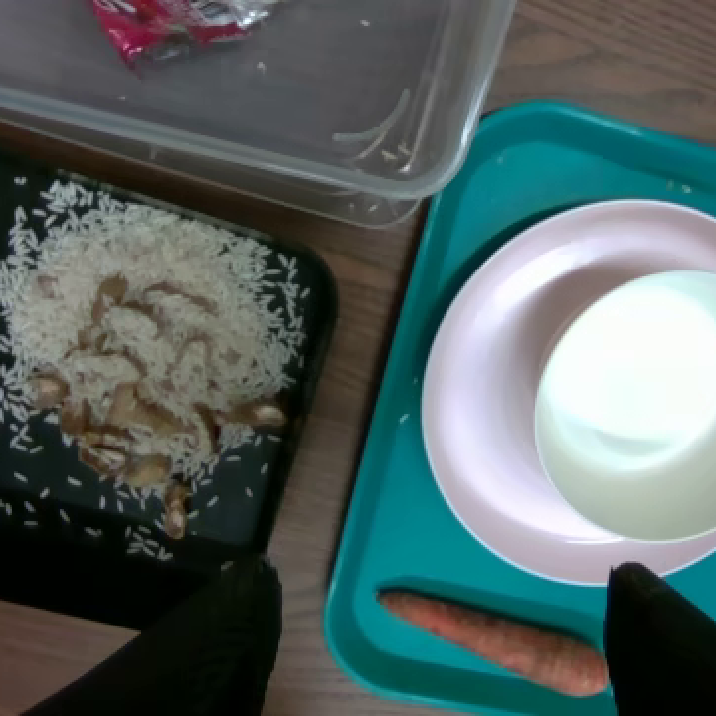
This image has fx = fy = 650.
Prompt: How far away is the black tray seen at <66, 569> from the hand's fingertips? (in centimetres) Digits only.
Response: 29.4

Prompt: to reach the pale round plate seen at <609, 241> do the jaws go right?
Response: yes

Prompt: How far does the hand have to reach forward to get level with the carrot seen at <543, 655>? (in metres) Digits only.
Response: 0.156

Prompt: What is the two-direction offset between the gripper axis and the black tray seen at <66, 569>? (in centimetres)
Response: 18.5 left; 15.8 down

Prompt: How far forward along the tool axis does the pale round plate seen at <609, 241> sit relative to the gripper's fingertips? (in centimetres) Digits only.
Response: 21.5

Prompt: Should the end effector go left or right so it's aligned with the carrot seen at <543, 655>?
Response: right

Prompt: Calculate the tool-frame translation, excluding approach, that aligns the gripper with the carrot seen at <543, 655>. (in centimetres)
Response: 5.0 right; 20.6 down

